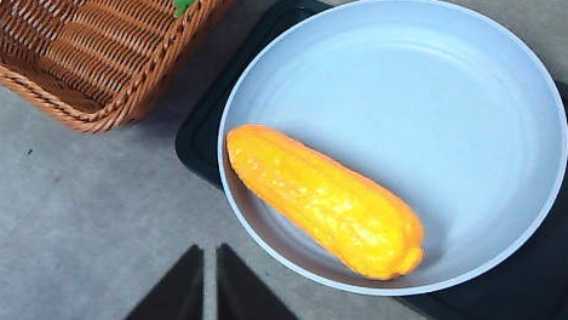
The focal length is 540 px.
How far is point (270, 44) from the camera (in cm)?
38.3
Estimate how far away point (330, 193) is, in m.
0.299
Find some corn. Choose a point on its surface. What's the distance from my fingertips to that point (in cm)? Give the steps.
Where the fingertips would meet: pixel (211, 260), depth ~ 12.3 cm
Corn: pixel (327, 201), depth ~ 29.8 cm
Ahead = object depth - fingertip depth = 29.8 - 12.3 = 17.5 cm
Right of the fingertips ~ 6.5 cm
Down from the fingertips ~ 1.0 cm
Total distance = sqrt(ahead**2 + right**2 + down**2) = sqrt(17.5**2 + 6.5**2 + 1.0**2) = 18.7 cm
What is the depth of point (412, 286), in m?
0.284
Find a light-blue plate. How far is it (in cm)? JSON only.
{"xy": [464, 72], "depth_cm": 35.0}
